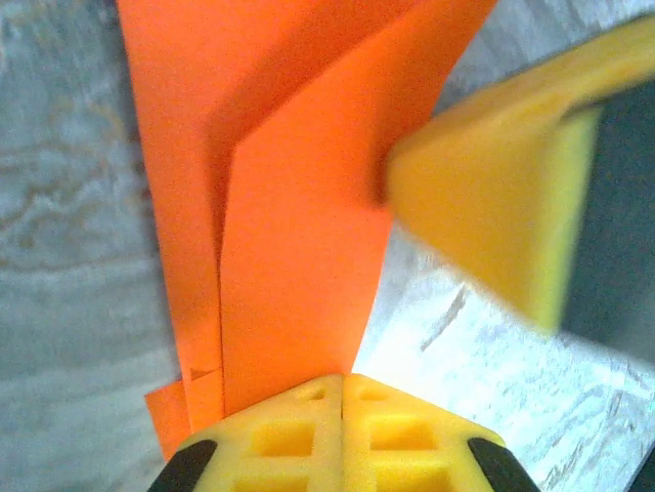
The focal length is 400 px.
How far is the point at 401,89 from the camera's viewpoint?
0.09 m

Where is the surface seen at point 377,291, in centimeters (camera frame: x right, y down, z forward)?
(1.1, 1.1, 9.8)

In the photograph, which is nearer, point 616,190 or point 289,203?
point 616,190

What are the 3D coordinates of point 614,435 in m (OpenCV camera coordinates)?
(0.162, 0.108, 0.228)

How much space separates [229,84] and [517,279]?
5.7 centimetres

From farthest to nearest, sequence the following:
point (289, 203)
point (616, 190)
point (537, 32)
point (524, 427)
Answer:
point (524, 427) > point (537, 32) > point (289, 203) > point (616, 190)

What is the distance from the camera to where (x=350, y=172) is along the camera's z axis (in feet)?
0.27

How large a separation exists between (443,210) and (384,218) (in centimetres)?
2.1

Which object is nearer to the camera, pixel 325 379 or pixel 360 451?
pixel 360 451

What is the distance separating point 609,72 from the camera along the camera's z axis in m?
0.06

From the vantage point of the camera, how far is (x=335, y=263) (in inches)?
3.39

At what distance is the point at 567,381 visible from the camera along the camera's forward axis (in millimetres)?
177

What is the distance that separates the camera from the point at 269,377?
0.08m

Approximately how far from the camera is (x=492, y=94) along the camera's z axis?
0.09 metres

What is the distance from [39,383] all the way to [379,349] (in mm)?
70

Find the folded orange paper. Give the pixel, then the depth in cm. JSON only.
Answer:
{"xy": [298, 226], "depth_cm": 7.8}

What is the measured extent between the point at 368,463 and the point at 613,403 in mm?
227

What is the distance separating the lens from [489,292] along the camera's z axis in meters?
0.07
